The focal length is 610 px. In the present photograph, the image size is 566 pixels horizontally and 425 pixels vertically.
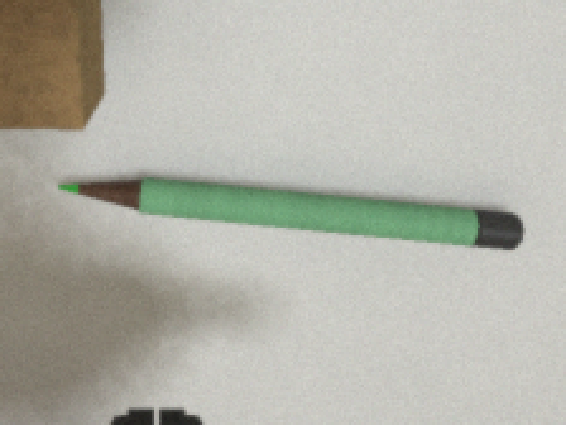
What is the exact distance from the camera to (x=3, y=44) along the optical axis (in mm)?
120

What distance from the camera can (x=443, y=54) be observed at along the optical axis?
171 mm

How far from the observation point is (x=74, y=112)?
12.8 cm

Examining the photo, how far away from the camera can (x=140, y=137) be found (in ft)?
0.555

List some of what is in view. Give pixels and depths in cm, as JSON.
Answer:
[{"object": "pen", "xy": [309, 211], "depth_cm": 17.5}]

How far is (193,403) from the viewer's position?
0.211m

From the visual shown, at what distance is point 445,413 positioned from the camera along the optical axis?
0.224m

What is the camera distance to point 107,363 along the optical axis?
0.656ft
